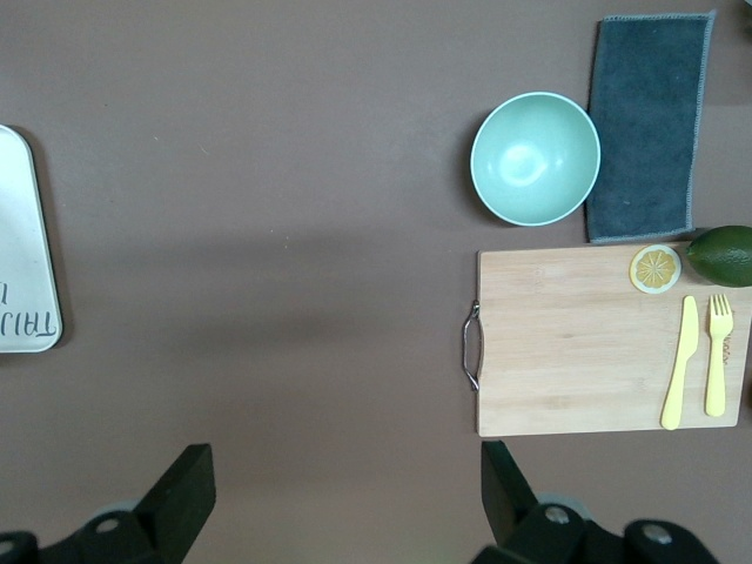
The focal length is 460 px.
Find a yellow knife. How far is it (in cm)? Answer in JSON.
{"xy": [690, 322], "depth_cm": 54.2}
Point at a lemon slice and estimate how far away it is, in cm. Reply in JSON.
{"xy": [656, 263], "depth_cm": 52.5}
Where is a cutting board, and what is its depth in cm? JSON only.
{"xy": [581, 346], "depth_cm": 54.9}
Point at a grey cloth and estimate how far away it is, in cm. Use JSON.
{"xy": [651, 58], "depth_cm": 48.7}
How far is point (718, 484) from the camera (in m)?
0.595
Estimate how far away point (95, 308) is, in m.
0.548
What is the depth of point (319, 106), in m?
0.500
